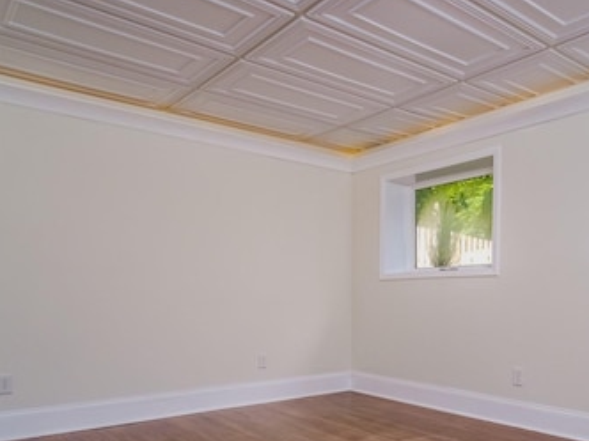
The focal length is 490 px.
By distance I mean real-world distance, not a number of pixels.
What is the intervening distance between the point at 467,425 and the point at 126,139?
342 cm

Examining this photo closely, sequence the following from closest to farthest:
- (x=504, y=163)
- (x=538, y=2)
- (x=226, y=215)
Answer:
1. (x=538, y=2)
2. (x=504, y=163)
3. (x=226, y=215)

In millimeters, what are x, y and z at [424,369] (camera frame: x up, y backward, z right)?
(-1350, -4111, 1183)

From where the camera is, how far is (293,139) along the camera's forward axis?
481 centimetres

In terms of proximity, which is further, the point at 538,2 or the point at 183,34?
the point at 183,34

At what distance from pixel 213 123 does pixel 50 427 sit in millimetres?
2682

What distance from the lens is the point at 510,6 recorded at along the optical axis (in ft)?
8.11

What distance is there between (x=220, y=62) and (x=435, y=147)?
204 cm

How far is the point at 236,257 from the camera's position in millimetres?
4435

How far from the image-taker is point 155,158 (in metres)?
4.16

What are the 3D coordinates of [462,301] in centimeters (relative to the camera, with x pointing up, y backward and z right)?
(-70, -389, 142)

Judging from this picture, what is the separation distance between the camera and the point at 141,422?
3708mm

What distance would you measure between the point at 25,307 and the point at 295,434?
205 centimetres

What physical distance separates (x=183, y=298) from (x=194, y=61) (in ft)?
6.12

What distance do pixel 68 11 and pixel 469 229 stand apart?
3.25 metres

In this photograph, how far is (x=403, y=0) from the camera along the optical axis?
249cm

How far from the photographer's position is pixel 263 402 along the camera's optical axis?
14.0ft

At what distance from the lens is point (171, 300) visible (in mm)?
4066

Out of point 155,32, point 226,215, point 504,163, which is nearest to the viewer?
point 155,32

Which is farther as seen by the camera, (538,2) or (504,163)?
(504,163)

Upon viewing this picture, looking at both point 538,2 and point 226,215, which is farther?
point 226,215

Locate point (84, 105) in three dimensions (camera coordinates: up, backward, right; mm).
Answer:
(785, -3876, -1478)

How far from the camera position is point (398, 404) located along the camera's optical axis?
415cm
